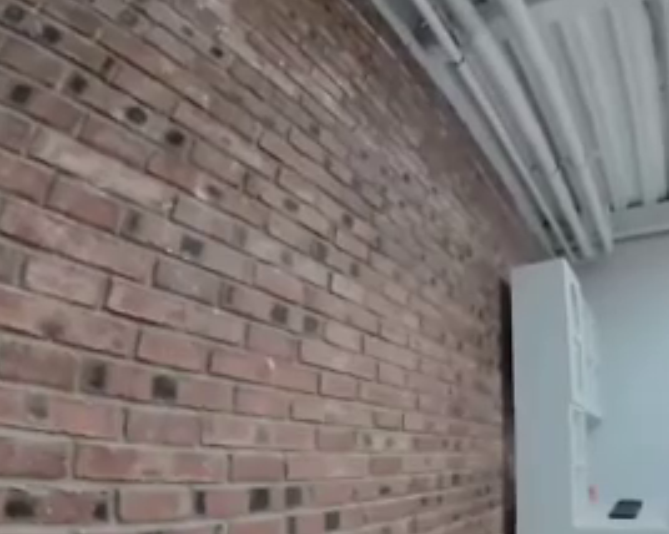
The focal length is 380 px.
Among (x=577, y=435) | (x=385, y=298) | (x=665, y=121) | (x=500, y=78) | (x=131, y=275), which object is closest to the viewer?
(x=131, y=275)

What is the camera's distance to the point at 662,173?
6.667ft

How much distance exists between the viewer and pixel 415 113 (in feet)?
4.613

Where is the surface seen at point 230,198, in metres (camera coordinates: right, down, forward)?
(-0.195, -0.131, 0.771)

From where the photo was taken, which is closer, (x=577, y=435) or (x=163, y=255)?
(x=163, y=255)

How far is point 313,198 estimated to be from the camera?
3.041ft

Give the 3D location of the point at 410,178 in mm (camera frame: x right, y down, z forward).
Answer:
(236, -297, 1272)

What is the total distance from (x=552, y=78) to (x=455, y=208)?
27.04 inches

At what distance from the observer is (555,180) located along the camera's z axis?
1.851m

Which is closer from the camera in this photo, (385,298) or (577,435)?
(385,298)

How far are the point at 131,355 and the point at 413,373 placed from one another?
0.715 metres

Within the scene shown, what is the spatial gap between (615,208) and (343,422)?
2798 millimetres

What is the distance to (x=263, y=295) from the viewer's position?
2.508 feet

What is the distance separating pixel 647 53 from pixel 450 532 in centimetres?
234.4

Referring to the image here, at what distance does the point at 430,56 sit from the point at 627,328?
2056 mm

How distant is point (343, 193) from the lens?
100.8cm

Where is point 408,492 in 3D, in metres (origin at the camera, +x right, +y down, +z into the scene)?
(0.164, 0.587, 0.867)

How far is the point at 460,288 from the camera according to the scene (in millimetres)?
1357

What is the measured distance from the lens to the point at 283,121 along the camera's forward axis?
0.916 metres

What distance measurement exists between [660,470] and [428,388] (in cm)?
185.5

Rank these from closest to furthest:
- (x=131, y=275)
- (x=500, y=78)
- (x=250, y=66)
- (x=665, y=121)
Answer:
(x=131, y=275), (x=250, y=66), (x=500, y=78), (x=665, y=121)

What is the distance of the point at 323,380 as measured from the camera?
803 millimetres

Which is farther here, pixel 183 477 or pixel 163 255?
pixel 163 255
